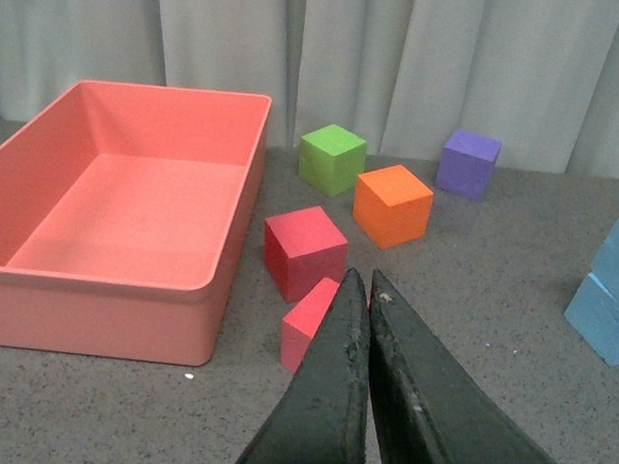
width of the purple cube seen at (x=469, y=154) in scene: 62 millimetres.
